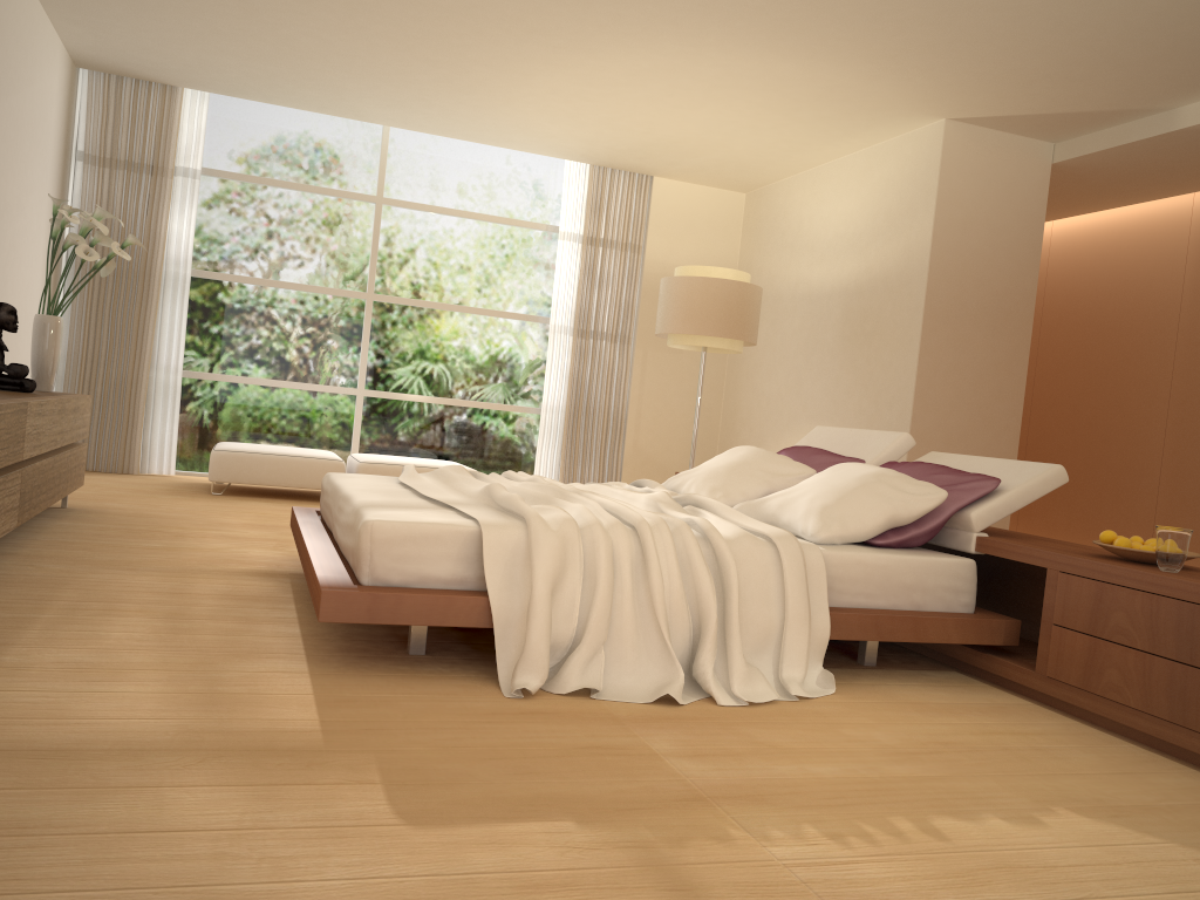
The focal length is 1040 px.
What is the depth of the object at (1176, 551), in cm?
334.0
